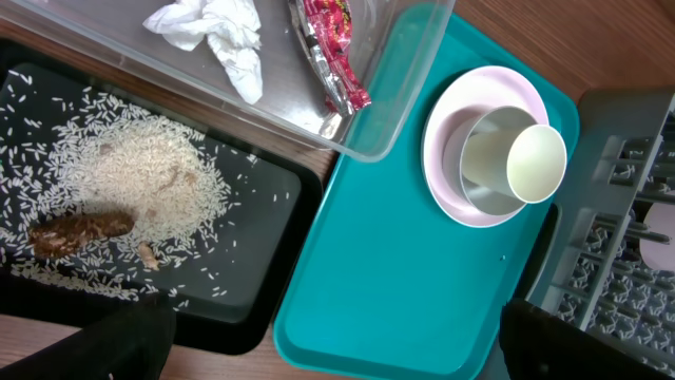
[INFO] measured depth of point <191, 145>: 12.0 inches
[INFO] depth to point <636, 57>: 19.5 inches
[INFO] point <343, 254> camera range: 14.8 inches
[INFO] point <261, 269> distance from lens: 13.7 inches
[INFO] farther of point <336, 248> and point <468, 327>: point <468, 327>
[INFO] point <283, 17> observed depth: 12.3 inches
